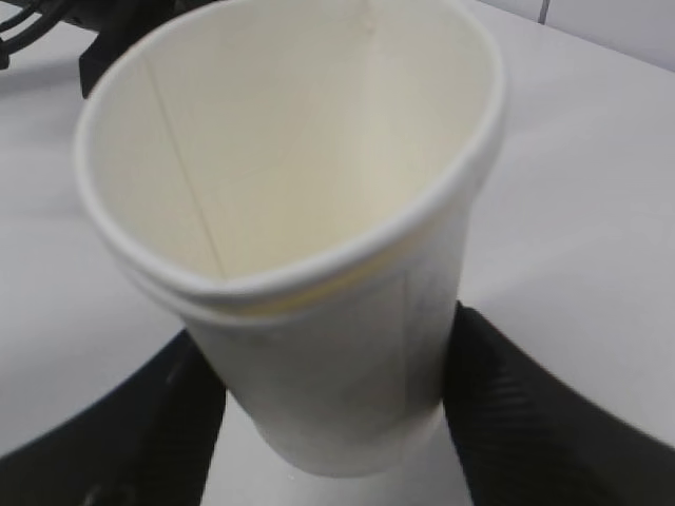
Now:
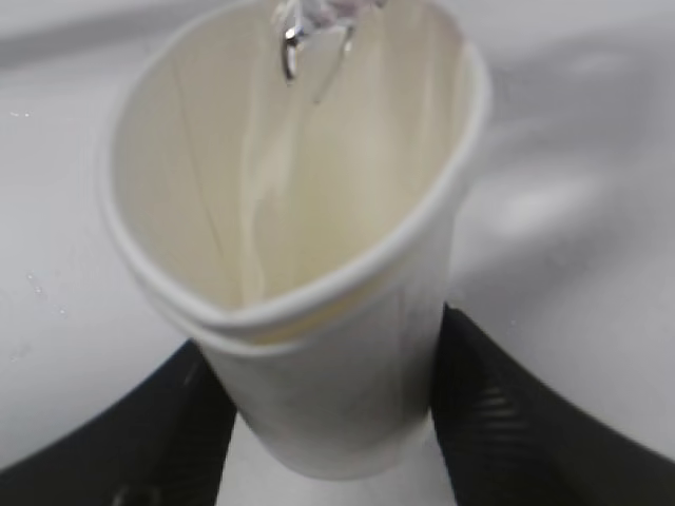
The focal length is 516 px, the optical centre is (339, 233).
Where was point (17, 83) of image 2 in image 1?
out of view
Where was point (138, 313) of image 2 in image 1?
[55, 300]
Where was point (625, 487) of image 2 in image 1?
on the gripper
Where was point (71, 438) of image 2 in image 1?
on the gripper
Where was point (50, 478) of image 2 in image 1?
on the gripper
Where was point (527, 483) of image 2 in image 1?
on the gripper
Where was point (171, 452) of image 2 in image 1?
on the gripper
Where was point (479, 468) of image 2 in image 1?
on the gripper
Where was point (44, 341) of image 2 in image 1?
out of view
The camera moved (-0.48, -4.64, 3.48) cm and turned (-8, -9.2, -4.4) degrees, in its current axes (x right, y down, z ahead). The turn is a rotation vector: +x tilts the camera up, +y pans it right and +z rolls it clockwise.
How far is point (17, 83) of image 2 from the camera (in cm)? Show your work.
Match in image 1: out of view, so can't triangulate
Depth ≈ 36.8 cm
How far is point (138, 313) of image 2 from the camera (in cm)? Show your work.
Match in image 1: (55, 300)
Lens distortion: small
Without the rotation = (55, 300) rotated by (8, 9.2, 4.4) degrees = (155, 208)
Parallax in y = 208 - 313 = -105 px
Pixels from centre = 208 - 233 = -25 px
Depth = (focal length × move down - pixels from centre × move ahead) / parallax = (516 × (-4.64) - (-25) × 3.48) / (-105) = (-2394.24 - (-87)) / (-105) = -2307.24 / (-105) = 22.0 cm
